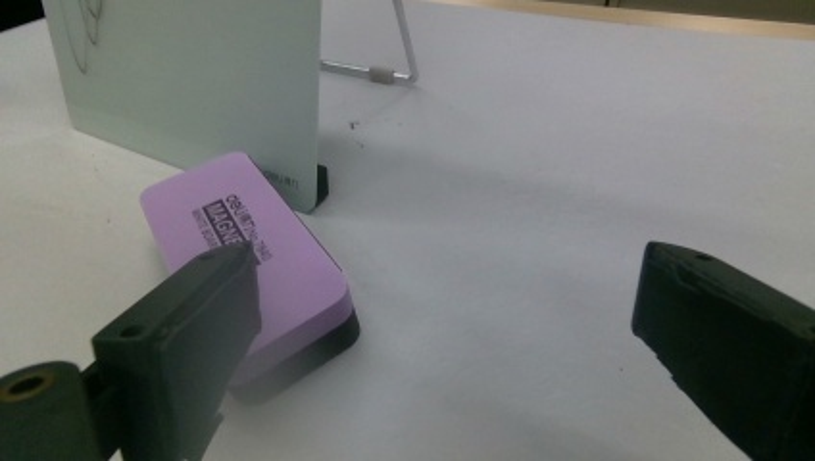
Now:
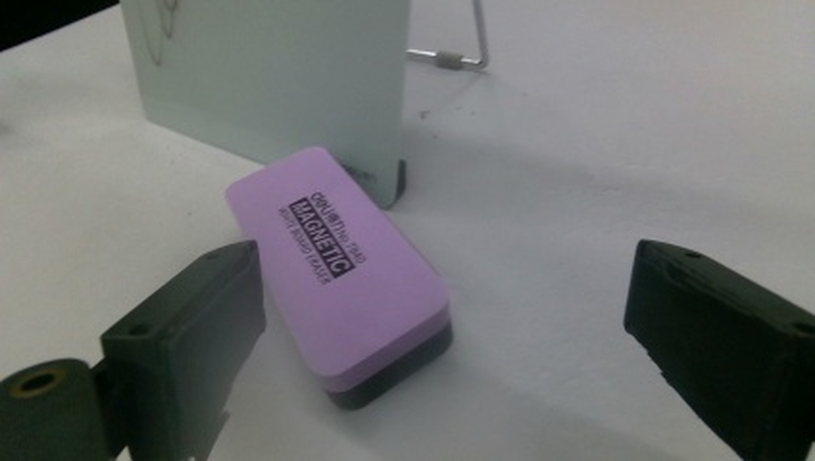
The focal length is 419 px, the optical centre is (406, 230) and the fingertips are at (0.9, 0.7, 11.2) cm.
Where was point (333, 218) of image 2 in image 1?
[245, 219]
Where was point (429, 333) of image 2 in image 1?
[330, 325]
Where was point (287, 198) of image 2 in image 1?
[202, 201]
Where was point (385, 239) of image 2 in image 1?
[293, 237]
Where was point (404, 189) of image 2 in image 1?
[327, 194]
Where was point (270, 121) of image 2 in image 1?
[194, 129]
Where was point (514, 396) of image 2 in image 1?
[430, 390]
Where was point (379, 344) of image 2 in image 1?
[274, 335]
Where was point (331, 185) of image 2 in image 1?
[247, 187]
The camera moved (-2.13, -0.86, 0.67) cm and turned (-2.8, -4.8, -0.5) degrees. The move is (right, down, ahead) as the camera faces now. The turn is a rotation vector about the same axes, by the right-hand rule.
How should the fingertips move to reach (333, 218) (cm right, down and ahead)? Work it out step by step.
In image 1: (245, 219)
Lens distortion: small
Corrected for the turn = (245, 219) rotated by (2.8, 4.8, 0.5) degrees = (284, 198)
Shift in x = 284 - 333 = -49 px
Pixels from centre = 284 - 406 = -122 px
Depth = (focal length * move right - pixels from centre * move ahead) / shift = (419 * (-2.13) - (-122) * 0.67) / (-49) = (-892.47 - (-81.74)) / (-49) = -810.73 / (-49) = 16.5 cm
Right of the camera = (x - centre x) * depth / focal length = (333 - 406) * 16.5 / 419 = -2.9 cm
Down from the camera = (y - centre y) * depth / focal length = (218 - 230) * 16.5 / 419 = -0.5 cm
Offset = (right, down, depth) - fingertips = (-2.9, -0.5, 16.5) - (0.9, 0.7, 11.2) = (-3.8, -1.2, 5.3) cm
Would closing now pinch that exact spot? no
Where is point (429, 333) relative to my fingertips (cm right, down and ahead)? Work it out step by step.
In image 1: (330, 325)
Lens distortion: small
Corrected for the turn = (330, 325) rotated by (2.8, 4.8, 0.5) degrees = (366, 302)
Shift in x = 366 - 429 = -63 px
Pixels from centre = 366 - 406 = -40 px
Depth = (focal length * move right - pixels from centre * move ahead) / shift = (419 * (-2.13) - (-40) * 0.67) / (-63) = (-892.47 - (-26.8)) / (-63) = -865.67 / (-63) = 13.7 cm
Right of the camera = (x - centre x) * depth / focal length = (429 - 406) * 13.7 / 419 = 0.8 cm
Down from the camera = (y - centre y) * depth / focal length = (333 - 230) * 13.7 / 419 = 3.4 cm
Offset = (right, down, depth) - fingertips = (0.8, 3.4, 13.7) - (0.9, 0.7, 11.2) = (-0.1, 2.7, 2.5) cm
Would closing now pinch that exact spot? no
